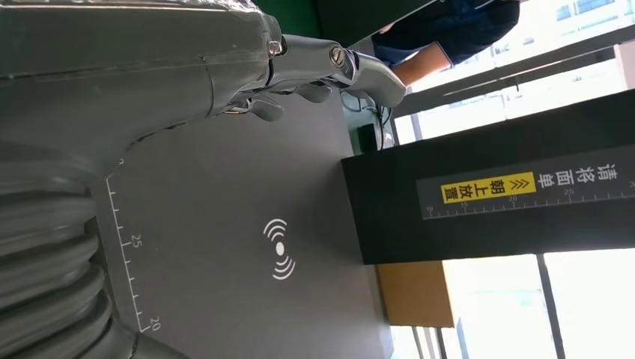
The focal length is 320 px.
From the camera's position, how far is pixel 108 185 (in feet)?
0.601

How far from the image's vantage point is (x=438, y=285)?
1.670ft

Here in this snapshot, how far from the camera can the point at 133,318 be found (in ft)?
0.590
